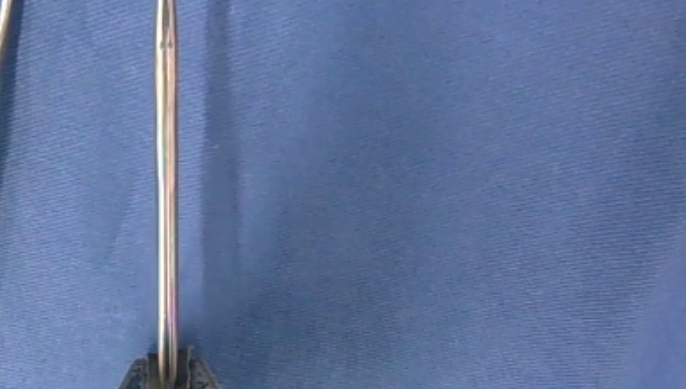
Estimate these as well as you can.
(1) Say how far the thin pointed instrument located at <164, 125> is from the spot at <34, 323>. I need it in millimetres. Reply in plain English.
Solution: The segment joining the thin pointed instrument located at <164, 125> and the spot at <34, 323> has a length of 47 mm.
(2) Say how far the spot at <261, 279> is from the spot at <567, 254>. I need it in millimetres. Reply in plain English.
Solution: The segment joining the spot at <261, 279> and the spot at <567, 254> has a length of 53 mm.
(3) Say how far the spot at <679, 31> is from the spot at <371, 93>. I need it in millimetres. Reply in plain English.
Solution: The segment joining the spot at <679, 31> and the spot at <371, 93> has a length of 47 mm.
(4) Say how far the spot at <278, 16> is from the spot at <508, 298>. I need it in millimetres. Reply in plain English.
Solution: The segment joining the spot at <278, 16> and the spot at <508, 298> has a length of 64 mm.
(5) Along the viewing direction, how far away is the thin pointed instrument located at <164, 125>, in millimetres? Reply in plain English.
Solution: Relative to the camera, the thin pointed instrument located at <164, 125> sits at a depth of 129 mm.
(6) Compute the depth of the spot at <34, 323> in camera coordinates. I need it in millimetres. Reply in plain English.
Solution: The scene depth at the spot at <34, 323> is 139 mm.
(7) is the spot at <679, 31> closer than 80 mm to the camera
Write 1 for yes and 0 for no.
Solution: 0
